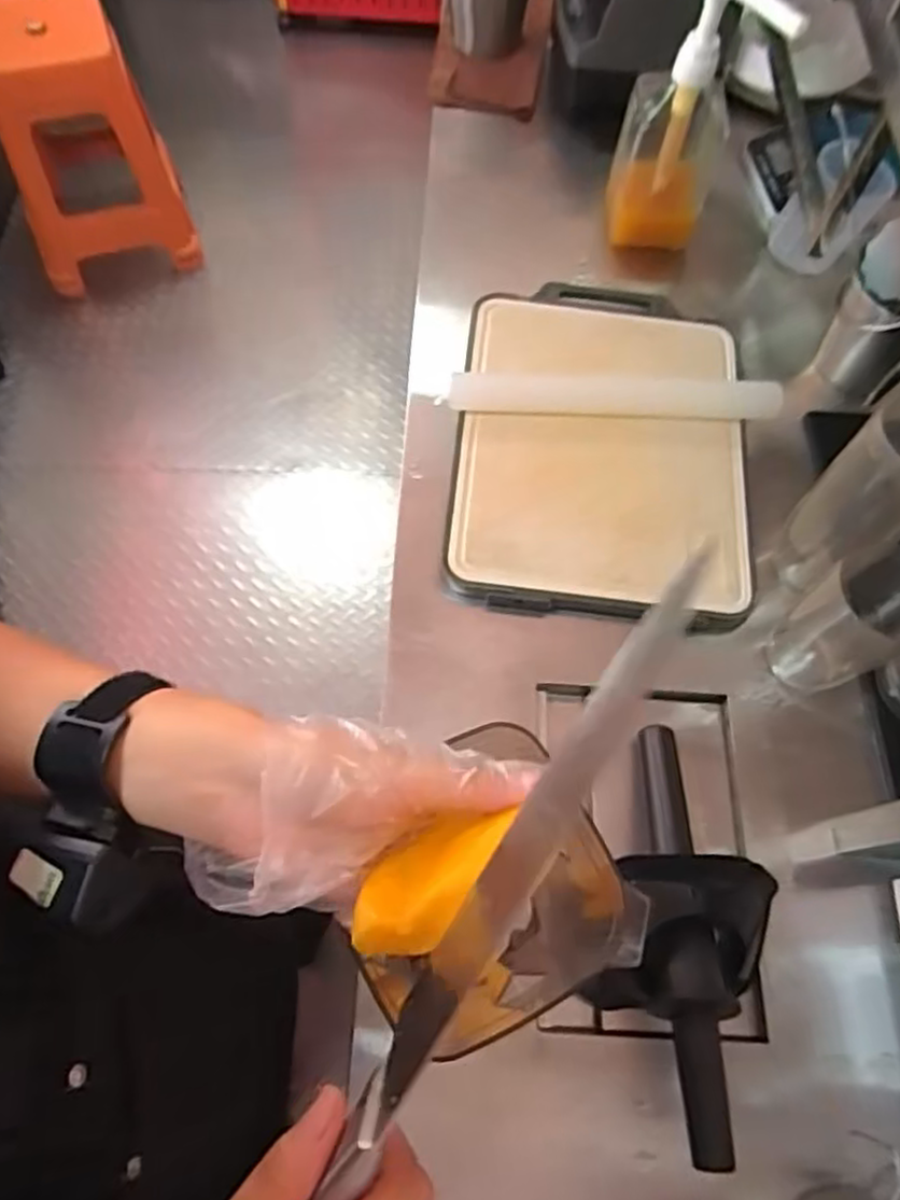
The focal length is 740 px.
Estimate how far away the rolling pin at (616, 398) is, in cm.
78.3
